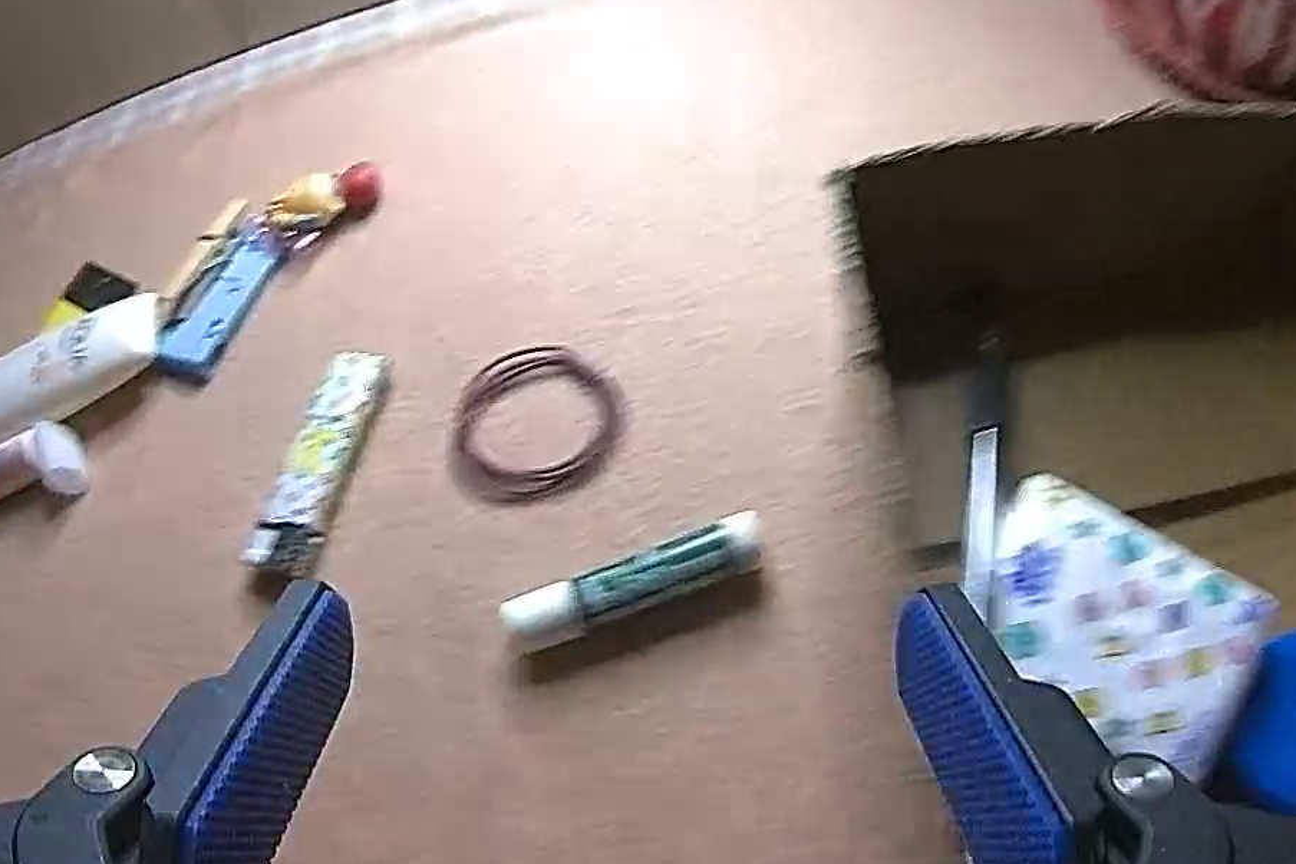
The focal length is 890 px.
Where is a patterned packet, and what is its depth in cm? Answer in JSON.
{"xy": [1115, 626], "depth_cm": 17.2}
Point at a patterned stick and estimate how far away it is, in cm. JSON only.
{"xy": [320, 452], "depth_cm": 27.8}
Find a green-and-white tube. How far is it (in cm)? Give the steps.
Location: (637, 573)
Opposite edges: (505, 634), (760, 536)
Span in the image = sqrt((760 - 505)^2 + (634 - 536)^2) = 273 px
Actual span ≈ 7.2 cm
Distance from the camera = focal length * actual span / span in the image = 890 * 7.2 / 273 = 23.5 cm
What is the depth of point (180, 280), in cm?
33.5
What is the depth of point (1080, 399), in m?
0.23
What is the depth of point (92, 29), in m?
0.45
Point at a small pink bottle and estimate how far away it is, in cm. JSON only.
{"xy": [25, 467], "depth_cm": 30.1}
